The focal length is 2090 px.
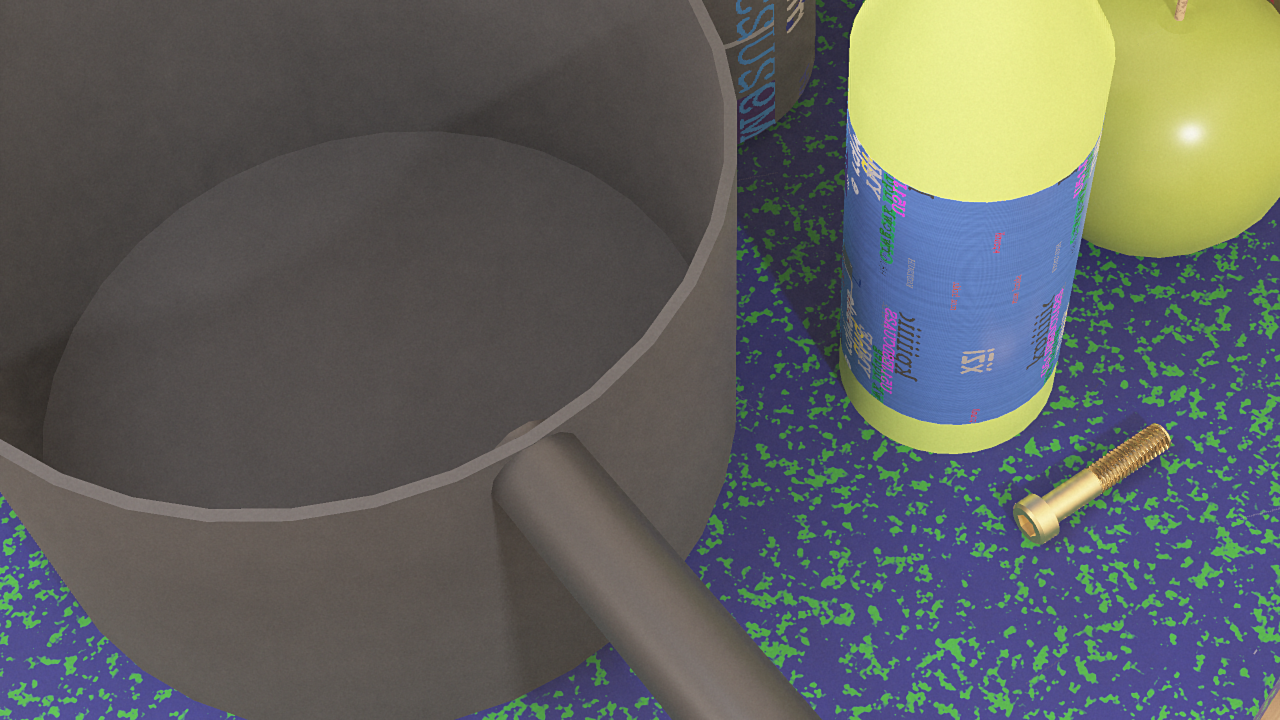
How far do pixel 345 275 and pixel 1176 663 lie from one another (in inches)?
9.89

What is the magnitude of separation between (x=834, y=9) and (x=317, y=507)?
0.29 m

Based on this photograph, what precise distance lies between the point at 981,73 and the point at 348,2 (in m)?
0.21

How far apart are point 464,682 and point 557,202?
0.523ft

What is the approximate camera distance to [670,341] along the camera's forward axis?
0.45 m

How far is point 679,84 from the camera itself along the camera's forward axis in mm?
531

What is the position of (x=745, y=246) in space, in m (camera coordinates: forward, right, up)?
(0.600, 0.030, 0.033)

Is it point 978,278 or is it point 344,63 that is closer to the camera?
point 978,278

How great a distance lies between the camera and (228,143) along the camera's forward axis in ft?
2.00

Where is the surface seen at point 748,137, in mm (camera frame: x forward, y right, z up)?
(613, 32, 65)

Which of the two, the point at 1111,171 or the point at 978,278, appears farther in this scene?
the point at 1111,171

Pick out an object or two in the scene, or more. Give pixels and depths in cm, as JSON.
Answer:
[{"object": "bolt", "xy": [1087, 484], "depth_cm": 53.9}]

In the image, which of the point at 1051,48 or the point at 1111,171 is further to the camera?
the point at 1111,171

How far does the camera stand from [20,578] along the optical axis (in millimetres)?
555

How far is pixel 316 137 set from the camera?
0.62 m

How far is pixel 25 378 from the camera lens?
1.851 ft

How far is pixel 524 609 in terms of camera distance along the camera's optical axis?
49.0cm

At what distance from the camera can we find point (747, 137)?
24.11 inches
